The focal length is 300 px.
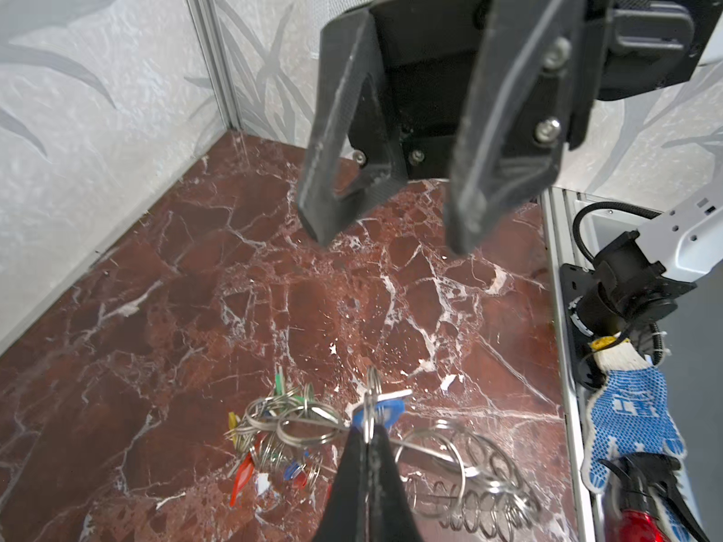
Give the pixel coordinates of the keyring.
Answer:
(307,425)

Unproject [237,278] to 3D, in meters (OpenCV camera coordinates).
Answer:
(-0.192, 0.010, 0.478)

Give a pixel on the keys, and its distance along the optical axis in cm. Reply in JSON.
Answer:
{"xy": [244, 471], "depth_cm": 33.5}

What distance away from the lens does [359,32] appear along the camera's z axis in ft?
0.349

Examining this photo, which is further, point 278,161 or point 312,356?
point 278,161

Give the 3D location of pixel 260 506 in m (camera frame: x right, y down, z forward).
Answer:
(-0.105, 0.228, 0.319)

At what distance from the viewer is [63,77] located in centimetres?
42.4

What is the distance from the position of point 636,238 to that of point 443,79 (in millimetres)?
372

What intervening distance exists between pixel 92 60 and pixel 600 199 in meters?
0.929

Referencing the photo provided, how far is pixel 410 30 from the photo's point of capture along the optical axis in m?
0.111

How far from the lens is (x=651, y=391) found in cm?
38.5

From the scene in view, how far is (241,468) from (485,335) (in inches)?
13.77

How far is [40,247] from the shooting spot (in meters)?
0.443

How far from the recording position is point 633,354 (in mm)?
408

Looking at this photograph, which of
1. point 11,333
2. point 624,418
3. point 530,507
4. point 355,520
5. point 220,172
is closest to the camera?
point 355,520

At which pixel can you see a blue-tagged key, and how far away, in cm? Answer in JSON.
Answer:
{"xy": [387, 408], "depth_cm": 35.7}

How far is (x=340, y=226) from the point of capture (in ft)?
0.336

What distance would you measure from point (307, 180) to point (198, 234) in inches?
20.04

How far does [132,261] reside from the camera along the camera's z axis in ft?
1.589

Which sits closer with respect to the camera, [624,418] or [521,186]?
[521,186]
